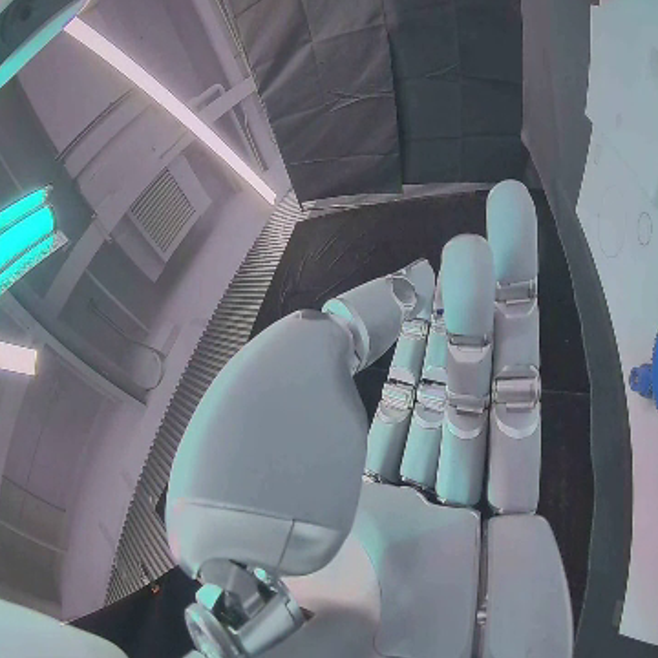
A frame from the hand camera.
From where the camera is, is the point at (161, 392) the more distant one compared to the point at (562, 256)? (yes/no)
yes
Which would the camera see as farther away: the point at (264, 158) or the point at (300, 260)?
The point at (264, 158) is deeper.
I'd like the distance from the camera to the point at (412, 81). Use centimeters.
Roughly 76.5cm from the viewpoint.
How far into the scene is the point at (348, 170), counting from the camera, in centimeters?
Approximately 118.4cm.
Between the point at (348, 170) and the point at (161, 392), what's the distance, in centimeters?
I'd say 136.7cm.
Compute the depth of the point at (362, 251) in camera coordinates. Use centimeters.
I'd say 107.6cm.
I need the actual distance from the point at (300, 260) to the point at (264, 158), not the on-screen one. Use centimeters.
My estimate is 148.1cm.
